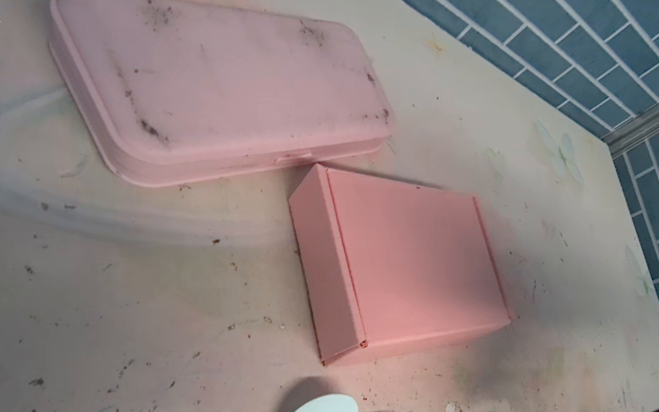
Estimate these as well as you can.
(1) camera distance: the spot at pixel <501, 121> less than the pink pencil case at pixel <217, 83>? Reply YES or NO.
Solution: NO
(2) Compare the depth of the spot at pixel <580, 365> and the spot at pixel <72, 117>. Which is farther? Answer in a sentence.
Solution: Comparing the spot at pixel <580, 365> with the spot at pixel <72, 117>, the object at greater depth is the spot at pixel <580, 365>.
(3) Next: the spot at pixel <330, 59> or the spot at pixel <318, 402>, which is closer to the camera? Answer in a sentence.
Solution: Between the spot at pixel <318, 402> and the spot at pixel <330, 59>, the nearer to the camera turns out to be the spot at pixel <318, 402>.
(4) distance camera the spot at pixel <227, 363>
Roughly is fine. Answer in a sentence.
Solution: The camera sees the spot at pixel <227, 363> at a depth of 222 millimetres.
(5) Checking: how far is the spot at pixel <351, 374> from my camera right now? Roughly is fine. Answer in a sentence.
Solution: The range from the camera to the spot at pixel <351, 374> is 254 millimetres.
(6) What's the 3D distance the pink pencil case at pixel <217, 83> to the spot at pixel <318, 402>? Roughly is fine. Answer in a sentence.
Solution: The Euclidean distance from the pink pencil case at pixel <217, 83> to the spot at pixel <318, 402> measures 177 millimetres.
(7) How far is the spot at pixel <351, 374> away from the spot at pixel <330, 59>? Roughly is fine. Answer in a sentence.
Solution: The real-world distance between the spot at pixel <351, 374> and the spot at pixel <330, 59> is approximately 208 millimetres.
